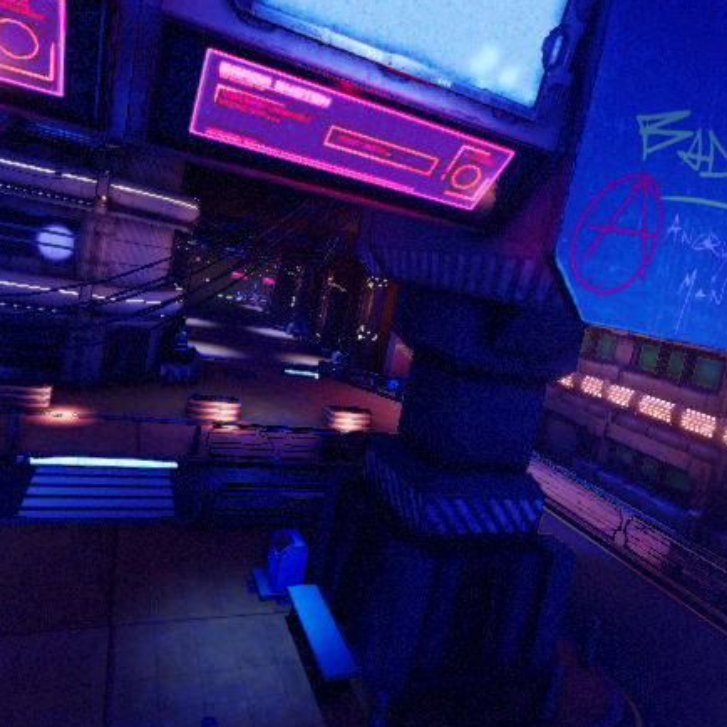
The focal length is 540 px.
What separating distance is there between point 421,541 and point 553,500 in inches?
525

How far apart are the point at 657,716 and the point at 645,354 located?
1589 cm

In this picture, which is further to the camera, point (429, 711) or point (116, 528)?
point (116, 528)

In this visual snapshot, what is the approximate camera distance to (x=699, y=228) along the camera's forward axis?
735 cm

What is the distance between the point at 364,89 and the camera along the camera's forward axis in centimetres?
541

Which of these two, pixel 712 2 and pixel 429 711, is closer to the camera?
pixel 712 2

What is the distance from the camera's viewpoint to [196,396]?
23356 millimetres

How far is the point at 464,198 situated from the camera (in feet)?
23.2

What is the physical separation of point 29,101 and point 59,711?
8732 mm

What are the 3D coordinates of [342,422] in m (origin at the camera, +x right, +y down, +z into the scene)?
(-0.99, 2.68, 25.52)

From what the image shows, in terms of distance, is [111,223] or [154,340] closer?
[111,223]

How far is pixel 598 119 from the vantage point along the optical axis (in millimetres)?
6283

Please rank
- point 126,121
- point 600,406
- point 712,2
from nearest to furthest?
point 126,121
point 712,2
point 600,406

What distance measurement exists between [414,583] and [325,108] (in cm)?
793

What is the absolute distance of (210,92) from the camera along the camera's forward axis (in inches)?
210

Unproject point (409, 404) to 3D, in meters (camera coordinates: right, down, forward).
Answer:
(0.94, 0.79, 11.06)

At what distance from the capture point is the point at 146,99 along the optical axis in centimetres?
522

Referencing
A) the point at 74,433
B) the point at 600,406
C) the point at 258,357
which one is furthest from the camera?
the point at 258,357

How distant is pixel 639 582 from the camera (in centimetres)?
1710

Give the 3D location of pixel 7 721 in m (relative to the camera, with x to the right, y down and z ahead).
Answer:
(-5.22, 5.19, 8.33)

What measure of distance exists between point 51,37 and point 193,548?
1172cm

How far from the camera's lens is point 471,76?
5.53m

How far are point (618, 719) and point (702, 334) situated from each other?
7.87m
